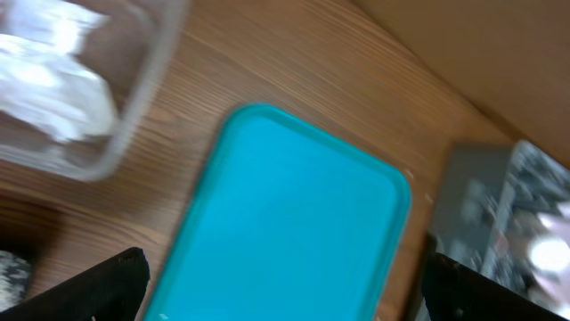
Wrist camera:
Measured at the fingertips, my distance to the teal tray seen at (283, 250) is 28.8 cm.
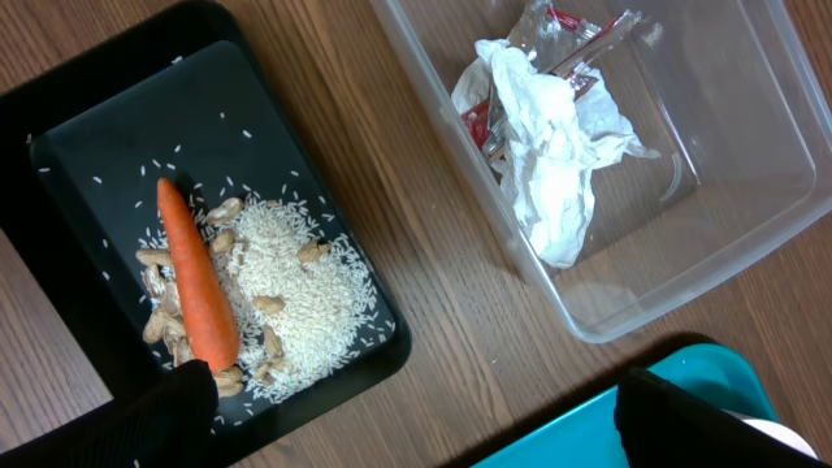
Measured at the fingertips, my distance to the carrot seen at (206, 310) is 23.4 cm.
